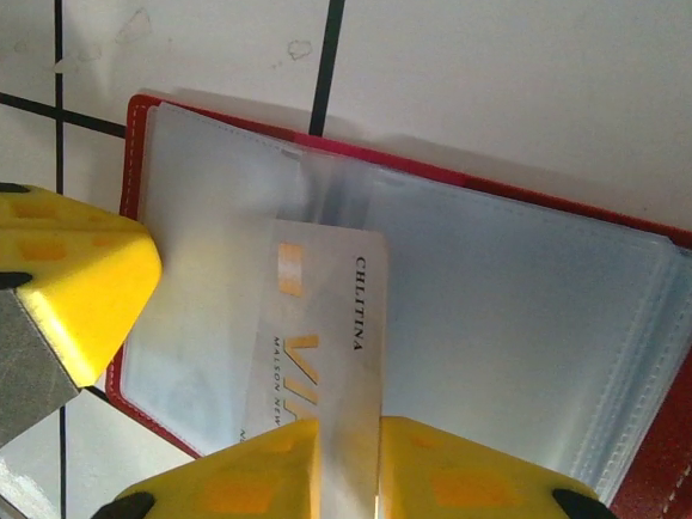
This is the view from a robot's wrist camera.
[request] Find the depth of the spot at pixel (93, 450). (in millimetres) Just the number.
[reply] 187
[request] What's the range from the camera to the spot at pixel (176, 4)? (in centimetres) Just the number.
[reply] 12.6
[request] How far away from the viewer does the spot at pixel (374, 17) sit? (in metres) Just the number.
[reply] 0.102
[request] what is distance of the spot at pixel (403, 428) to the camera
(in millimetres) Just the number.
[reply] 82
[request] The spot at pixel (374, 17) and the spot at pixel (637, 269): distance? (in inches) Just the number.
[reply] 2.9
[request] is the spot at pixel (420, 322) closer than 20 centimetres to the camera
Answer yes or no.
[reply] Yes
